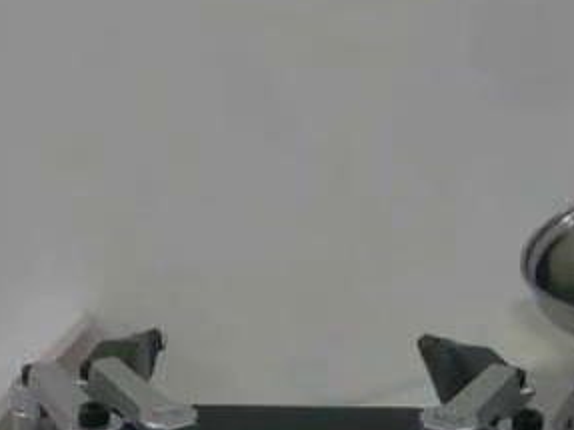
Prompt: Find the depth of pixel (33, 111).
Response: 30.3 inches

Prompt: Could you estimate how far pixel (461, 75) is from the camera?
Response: 27.6 inches

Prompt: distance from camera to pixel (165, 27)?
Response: 28.8 inches

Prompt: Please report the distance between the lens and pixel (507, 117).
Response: 27.7 inches

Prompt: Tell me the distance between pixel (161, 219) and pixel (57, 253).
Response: 5.6 inches

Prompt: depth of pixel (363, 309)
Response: 30.3 inches

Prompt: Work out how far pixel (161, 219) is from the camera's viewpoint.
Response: 30.6 inches

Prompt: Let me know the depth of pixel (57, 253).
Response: 31.7 inches

